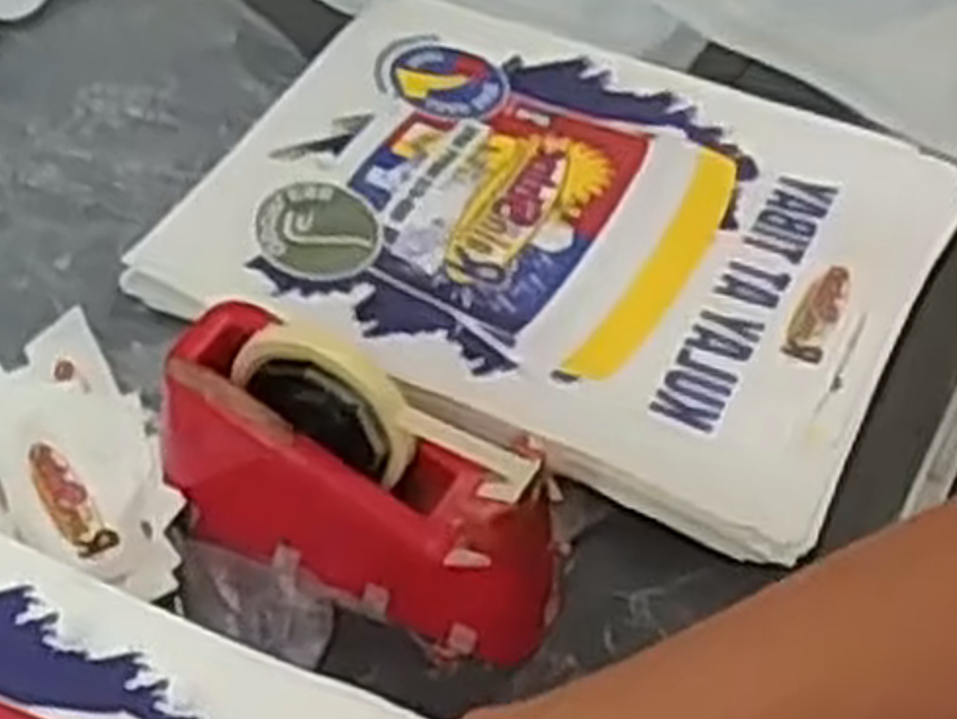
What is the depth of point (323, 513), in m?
0.692
